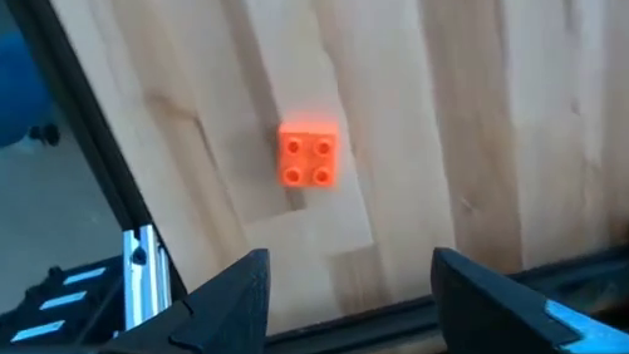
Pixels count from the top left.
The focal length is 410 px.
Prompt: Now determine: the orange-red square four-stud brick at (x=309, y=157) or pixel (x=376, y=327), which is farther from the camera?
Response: Pixel (x=376, y=327).

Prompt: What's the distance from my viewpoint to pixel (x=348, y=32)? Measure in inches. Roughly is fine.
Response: 9 in.

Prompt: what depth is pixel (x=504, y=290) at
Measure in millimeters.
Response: 77 mm.

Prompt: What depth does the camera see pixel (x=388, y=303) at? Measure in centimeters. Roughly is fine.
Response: 29 cm.

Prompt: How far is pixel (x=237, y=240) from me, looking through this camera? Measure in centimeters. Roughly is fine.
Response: 26 cm.

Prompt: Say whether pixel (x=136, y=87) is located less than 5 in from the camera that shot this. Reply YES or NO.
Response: NO.

